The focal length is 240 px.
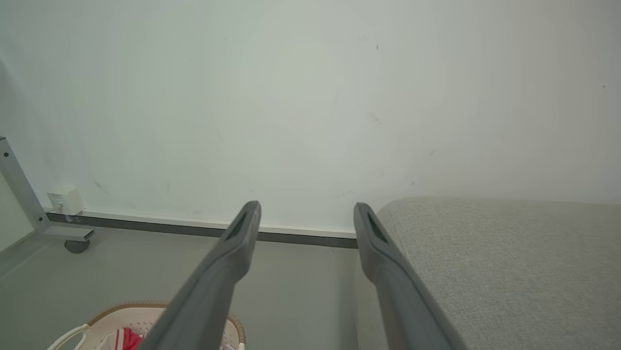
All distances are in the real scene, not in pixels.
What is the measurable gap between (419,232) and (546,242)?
0.16 meters

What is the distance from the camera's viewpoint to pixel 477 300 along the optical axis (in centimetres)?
24.3

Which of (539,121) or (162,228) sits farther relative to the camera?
(162,228)

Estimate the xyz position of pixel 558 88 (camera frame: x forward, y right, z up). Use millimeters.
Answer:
(518, 591, 250)

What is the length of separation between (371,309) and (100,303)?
713mm

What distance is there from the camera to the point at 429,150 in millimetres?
630

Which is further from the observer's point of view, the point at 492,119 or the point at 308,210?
the point at 308,210

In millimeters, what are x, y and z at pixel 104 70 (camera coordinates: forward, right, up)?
(617, -558, 338)

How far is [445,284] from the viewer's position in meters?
0.27

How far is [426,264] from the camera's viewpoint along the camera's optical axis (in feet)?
1.00

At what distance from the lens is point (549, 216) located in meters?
0.35

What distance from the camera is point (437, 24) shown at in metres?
0.49

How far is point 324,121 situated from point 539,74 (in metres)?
0.51

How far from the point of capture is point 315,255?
0.79 m

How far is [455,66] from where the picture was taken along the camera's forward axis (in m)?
0.53

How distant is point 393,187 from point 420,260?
40.8 cm

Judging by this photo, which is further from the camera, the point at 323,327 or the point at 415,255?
the point at 323,327

